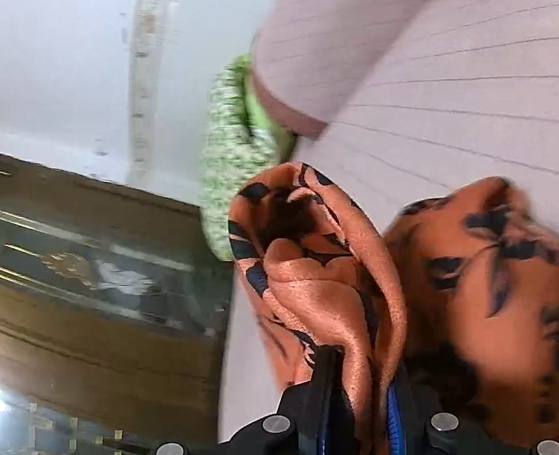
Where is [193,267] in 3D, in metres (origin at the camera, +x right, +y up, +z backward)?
(-0.363, -0.159, -1.446)

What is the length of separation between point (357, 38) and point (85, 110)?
1.13 metres

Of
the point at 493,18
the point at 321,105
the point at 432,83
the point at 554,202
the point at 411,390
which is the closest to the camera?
the point at 411,390

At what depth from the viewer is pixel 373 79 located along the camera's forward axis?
0.46 meters

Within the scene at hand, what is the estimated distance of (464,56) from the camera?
0.25 m

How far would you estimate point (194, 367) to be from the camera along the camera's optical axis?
128.1 cm

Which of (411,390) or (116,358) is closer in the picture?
(411,390)

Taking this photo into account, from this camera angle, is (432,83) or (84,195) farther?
(84,195)

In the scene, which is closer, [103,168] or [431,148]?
[431,148]

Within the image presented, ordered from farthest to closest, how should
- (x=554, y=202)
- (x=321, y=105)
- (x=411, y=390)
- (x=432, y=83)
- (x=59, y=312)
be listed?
(x=59, y=312) > (x=321, y=105) > (x=432, y=83) > (x=554, y=202) > (x=411, y=390)

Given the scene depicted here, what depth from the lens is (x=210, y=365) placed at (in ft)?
4.27

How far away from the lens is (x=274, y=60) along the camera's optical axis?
62.4 cm

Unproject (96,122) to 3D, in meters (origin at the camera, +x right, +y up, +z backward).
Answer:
(-0.745, 0.421, -1.231)

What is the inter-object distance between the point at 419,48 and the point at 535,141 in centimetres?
23.7

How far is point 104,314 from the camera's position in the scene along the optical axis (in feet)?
4.07

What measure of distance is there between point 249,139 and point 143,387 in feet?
3.28

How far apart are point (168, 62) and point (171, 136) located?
34.0 centimetres

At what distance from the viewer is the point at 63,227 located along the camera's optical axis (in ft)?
4.24

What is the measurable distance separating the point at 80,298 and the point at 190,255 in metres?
0.51

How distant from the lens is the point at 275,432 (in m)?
0.07

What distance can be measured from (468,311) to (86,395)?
140.7 cm

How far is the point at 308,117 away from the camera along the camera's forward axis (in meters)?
0.67

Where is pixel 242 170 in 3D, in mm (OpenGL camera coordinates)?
(-84, 127, -785)
